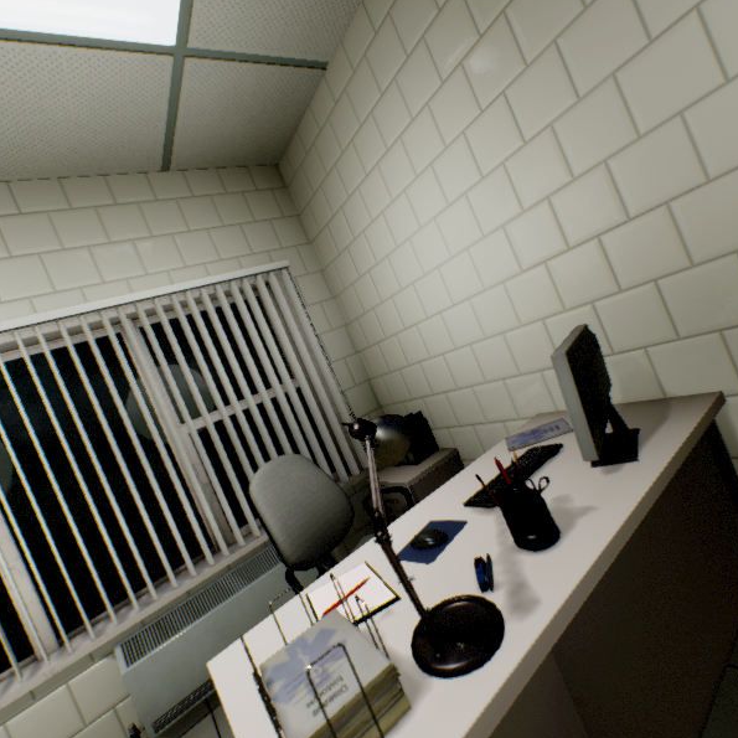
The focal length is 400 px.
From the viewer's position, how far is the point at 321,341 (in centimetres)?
319

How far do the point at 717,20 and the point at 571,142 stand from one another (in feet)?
1.61

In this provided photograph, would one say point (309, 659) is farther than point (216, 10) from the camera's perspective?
No

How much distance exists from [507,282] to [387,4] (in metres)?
1.54

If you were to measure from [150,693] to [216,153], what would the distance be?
131 inches

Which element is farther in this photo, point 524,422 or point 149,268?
point 149,268

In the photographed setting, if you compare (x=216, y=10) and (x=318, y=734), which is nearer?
(x=318, y=734)

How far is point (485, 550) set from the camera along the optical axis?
113 cm

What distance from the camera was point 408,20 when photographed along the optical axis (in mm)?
1940

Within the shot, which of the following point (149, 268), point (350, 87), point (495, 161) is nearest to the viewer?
point (495, 161)

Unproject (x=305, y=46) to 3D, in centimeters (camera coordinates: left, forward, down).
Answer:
(36, 225, -184)

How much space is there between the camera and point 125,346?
8.68 ft

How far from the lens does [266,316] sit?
318 cm

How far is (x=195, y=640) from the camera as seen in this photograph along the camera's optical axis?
89.0 inches

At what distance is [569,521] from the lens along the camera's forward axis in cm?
109

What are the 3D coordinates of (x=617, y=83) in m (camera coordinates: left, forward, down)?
(-0.89, 1.40, -1.02)

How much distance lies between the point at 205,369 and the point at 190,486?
798 mm

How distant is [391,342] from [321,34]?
1.89 meters

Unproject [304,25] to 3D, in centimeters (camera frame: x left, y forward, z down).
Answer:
(35, 212, -185)

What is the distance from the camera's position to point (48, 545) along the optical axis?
2.27 metres

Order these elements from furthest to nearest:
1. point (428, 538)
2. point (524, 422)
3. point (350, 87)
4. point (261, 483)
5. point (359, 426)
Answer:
point (350, 87) → point (524, 422) → point (261, 483) → point (428, 538) → point (359, 426)

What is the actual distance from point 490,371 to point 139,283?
90.3 inches

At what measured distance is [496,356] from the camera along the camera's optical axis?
2.23 m
